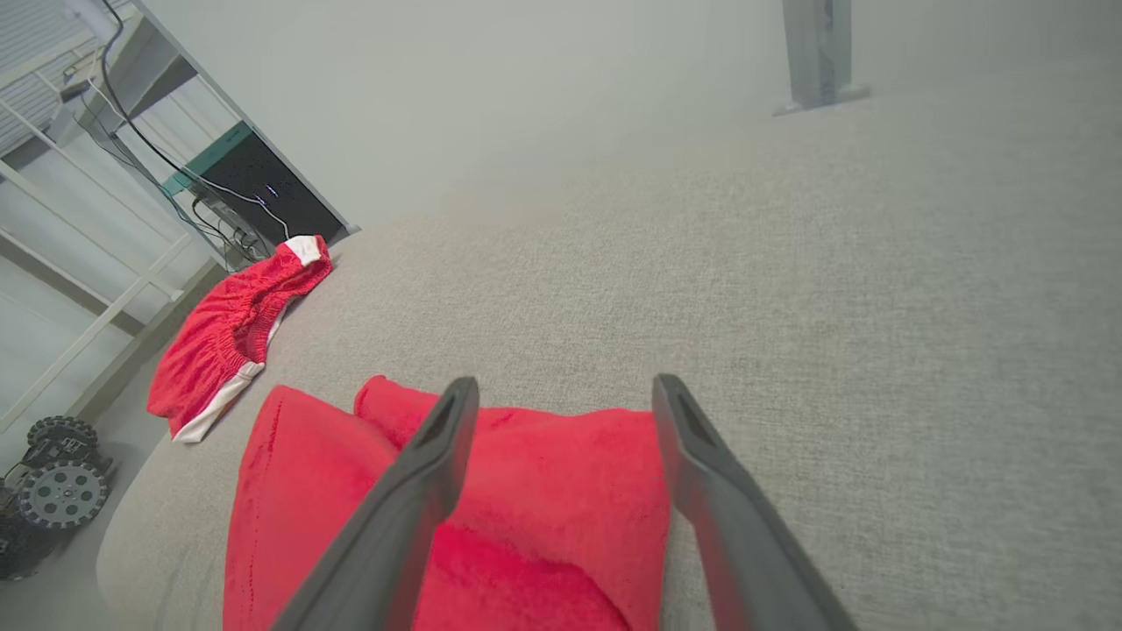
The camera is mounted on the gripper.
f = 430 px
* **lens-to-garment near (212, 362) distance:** 40.2 centimeters
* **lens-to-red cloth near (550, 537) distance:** 14.5 centimeters
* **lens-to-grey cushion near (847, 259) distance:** 18.9 centimeters
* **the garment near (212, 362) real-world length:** 24.7 centimeters
